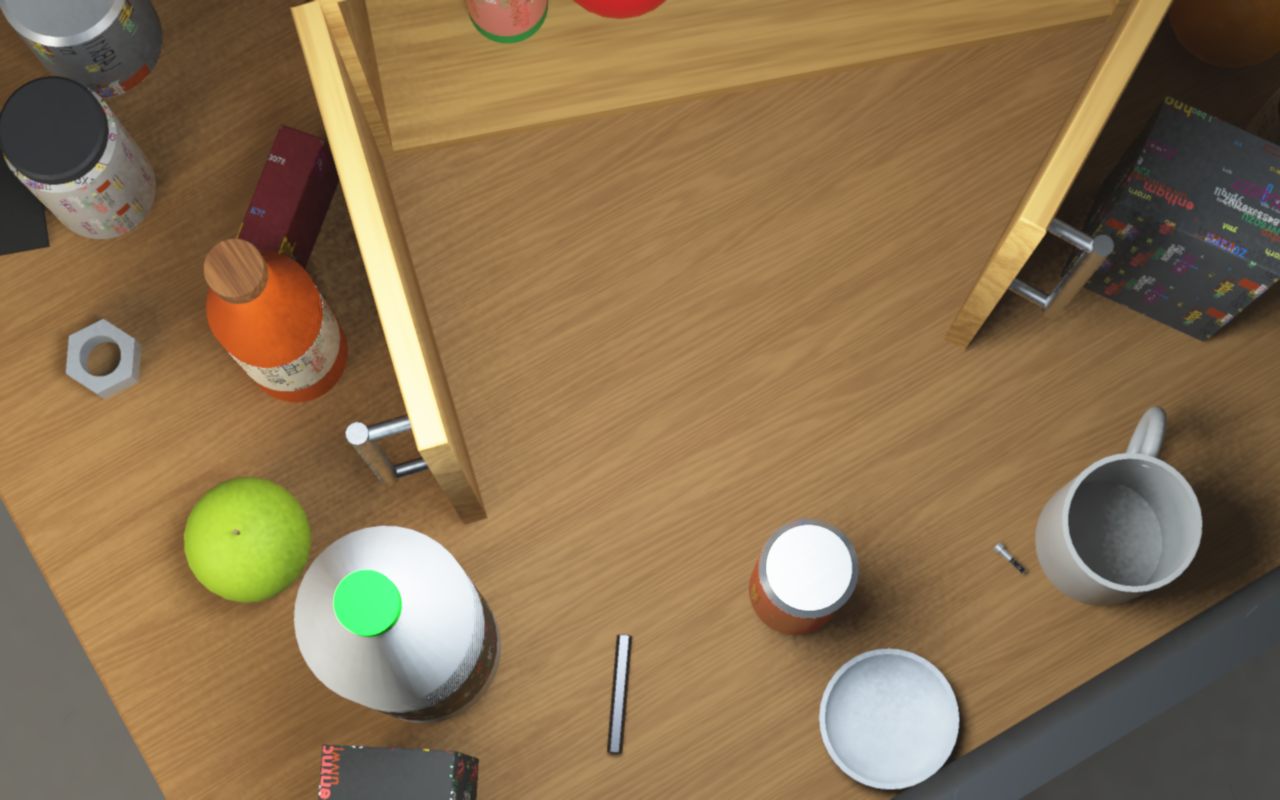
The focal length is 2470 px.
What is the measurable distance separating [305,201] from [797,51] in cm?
30.9

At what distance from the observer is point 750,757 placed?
1.425m

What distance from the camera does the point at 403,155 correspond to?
1483 mm

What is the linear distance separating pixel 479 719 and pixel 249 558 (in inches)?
6.51

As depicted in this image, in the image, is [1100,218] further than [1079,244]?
Yes

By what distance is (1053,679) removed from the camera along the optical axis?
1432 mm

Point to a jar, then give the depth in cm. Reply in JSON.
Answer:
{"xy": [76, 157], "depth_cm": 134.2}

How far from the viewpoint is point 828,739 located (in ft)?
4.622

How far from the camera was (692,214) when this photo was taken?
4.849ft

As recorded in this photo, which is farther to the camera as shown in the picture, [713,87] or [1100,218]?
[713,87]

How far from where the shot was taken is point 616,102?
58.01 inches

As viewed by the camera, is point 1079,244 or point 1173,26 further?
point 1173,26

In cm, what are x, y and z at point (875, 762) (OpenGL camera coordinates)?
(13.5, -20.8, -142.0)

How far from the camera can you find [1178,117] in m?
1.299

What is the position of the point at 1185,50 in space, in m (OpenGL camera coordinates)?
(0.330, 0.211, -1.494)

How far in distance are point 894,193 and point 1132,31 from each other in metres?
0.316

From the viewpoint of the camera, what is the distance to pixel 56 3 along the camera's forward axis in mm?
1385

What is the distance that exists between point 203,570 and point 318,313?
0.555 feet
